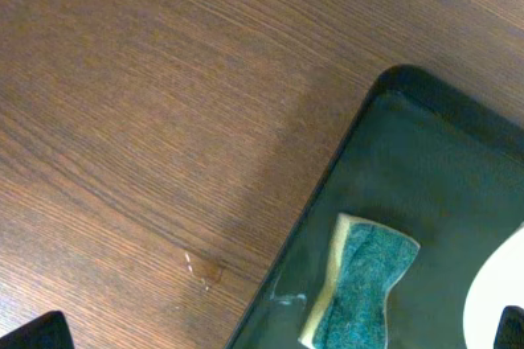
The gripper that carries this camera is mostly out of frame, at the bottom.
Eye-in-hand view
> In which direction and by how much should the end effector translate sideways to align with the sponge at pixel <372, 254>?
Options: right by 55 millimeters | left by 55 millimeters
right by 55 millimeters
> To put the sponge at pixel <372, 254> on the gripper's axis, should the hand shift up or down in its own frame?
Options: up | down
down
